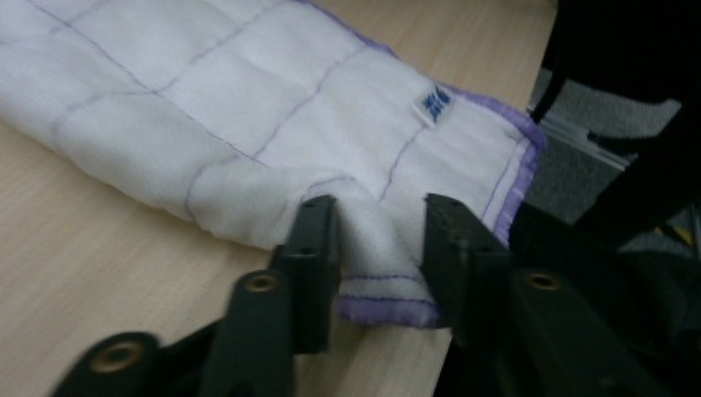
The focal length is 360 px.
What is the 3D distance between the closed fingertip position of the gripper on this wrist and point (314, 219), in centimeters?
3.4

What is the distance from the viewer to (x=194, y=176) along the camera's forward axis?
98 millimetres

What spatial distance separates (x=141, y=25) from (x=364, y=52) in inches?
3.56

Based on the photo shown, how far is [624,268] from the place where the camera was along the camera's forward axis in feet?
0.809

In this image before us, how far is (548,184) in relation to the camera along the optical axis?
0.942 m

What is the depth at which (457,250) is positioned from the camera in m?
0.074

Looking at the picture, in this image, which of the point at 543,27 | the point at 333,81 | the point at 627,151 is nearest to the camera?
the point at 333,81

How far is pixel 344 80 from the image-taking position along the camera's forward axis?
5.96 inches

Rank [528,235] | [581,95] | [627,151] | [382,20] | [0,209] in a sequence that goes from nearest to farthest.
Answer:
[0,209] → [382,20] → [528,235] → [627,151] → [581,95]

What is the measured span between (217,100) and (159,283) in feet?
0.212

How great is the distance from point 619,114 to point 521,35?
1.215 metres

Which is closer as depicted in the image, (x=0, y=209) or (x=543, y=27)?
(x=0, y=209)

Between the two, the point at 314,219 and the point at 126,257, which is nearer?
the point at 314,219

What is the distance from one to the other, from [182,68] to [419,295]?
11.4 centimetres

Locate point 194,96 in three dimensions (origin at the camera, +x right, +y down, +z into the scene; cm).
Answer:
(-5.5, -3.6, 12.5)

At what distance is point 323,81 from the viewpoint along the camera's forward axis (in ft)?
0.488

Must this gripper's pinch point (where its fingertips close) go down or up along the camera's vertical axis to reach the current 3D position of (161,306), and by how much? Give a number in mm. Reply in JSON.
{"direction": "down", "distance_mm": 24}

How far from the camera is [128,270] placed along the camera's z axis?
107 millimetres

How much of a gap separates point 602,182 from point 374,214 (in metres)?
1.119

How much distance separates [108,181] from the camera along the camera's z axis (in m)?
0.103

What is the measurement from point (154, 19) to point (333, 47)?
0.238ft

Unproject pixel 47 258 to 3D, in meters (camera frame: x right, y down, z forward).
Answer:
(-0.089, 0.018, 0.105)

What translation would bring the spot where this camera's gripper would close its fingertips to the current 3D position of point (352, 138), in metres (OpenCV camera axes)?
(-0.009, -0.029, 0.016)

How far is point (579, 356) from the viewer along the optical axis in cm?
4.9

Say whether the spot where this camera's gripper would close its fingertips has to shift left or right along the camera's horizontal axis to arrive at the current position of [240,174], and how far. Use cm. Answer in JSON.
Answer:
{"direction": "left", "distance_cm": 4.1}

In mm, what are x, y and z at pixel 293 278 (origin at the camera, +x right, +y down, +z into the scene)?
(-11, 15, 70)

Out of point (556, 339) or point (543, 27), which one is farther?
point (543, 27)
